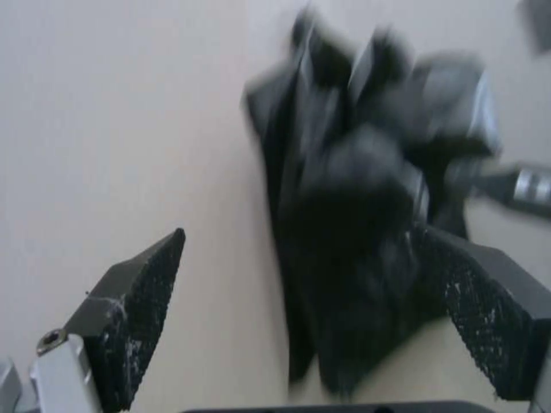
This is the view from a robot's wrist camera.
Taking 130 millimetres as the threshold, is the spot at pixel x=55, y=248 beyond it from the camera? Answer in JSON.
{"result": true}

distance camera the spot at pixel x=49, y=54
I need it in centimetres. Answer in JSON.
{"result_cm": 30.5}

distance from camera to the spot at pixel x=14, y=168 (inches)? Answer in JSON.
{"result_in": 11.6}

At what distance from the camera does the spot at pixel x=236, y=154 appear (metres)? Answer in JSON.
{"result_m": 0.357}

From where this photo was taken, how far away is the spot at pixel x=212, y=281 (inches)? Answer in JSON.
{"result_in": 14.0}

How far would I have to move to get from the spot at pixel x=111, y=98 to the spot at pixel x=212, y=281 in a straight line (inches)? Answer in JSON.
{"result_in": 7.9}

